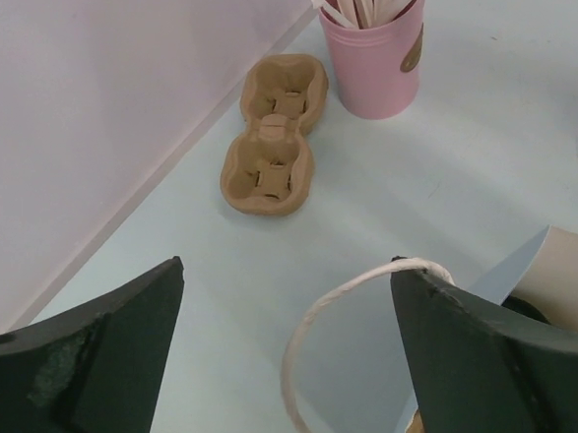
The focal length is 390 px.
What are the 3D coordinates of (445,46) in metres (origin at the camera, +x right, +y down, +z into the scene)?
(0.208, -0.225, 0.508)

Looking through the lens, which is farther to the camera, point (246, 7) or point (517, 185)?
point (246, 7)

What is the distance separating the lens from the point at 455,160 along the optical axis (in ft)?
1.499

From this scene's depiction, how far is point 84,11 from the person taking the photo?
387 mm

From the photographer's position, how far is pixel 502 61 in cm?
47.9

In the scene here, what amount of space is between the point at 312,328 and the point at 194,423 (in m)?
0.179

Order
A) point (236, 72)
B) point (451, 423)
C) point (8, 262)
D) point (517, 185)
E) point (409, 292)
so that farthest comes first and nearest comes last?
1. point (236, 72)
2. point (8, 262)
3. point (517, 185)
4. point (409, 292)
5. point (451, 423)

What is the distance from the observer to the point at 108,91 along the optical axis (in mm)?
457

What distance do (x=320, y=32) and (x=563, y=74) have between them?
0.322 metres

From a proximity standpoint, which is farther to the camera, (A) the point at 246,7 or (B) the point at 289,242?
(A) the point at 246,7

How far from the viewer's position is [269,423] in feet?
1.390

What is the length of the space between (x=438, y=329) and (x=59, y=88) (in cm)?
45.9

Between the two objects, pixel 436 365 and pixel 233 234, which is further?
pixel 233 234

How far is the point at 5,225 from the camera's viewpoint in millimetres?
467

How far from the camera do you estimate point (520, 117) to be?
451mm

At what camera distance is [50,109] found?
1.385ft

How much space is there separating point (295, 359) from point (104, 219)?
1.164ft

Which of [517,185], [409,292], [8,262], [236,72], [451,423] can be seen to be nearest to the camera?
[451,423]

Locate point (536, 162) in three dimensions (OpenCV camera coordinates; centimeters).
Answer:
(27.9, -6.1, 43.0)

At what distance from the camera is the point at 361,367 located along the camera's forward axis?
0.416m

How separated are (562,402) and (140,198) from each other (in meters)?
0.585

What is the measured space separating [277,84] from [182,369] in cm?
38.7

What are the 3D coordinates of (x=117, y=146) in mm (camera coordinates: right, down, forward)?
(-230, -94, 515)
